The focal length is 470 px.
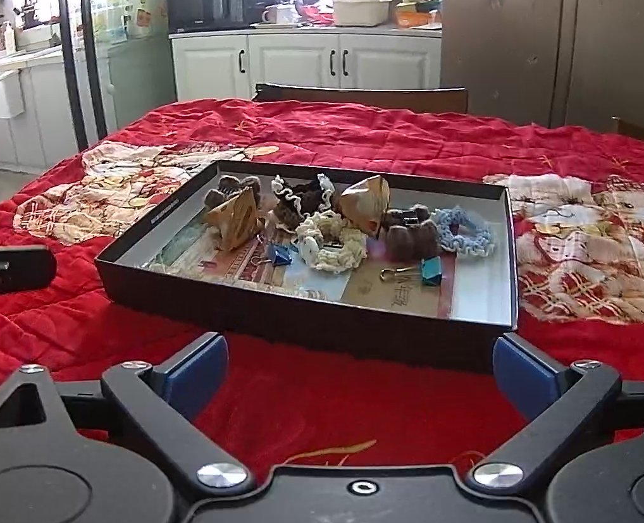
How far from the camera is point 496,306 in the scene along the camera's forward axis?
33.2cm

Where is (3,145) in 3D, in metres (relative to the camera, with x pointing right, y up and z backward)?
(-2.288, 0.758, -2.720)

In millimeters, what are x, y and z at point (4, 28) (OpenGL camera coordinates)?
(-2629, 1787, -2813)

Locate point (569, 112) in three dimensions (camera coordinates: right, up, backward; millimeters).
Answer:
(819, 489, -1355)

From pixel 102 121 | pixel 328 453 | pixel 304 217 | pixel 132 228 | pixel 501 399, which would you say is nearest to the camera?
pixel 328 453

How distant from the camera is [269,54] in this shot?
1980mm

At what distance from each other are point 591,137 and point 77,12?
2.007 m

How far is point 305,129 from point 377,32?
134.7cm

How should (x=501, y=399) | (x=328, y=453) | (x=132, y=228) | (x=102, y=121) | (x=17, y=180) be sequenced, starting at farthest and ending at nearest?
(x=17, y=180)
(x=102, y=121)
(x=132, y=228)
(x=501, y=399)
(x=328, y=453)

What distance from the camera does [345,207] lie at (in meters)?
0.401

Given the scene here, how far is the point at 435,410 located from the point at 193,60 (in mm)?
2262

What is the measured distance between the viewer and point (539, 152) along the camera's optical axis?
0.599 meters

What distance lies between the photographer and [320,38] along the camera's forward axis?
187.3 cm

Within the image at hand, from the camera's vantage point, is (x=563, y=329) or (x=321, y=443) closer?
(x=321, y=443)

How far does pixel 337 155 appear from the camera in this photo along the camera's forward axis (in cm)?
62.1

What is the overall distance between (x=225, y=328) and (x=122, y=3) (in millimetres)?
2223

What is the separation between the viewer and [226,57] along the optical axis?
205.9 centimetres

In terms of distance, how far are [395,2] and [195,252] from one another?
1.896 m

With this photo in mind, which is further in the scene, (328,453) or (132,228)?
(132,228)

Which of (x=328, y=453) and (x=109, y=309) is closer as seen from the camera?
(x=328, y=453)

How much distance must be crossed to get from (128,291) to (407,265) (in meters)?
0.230

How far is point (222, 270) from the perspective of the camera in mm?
398

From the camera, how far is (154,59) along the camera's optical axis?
2.217m
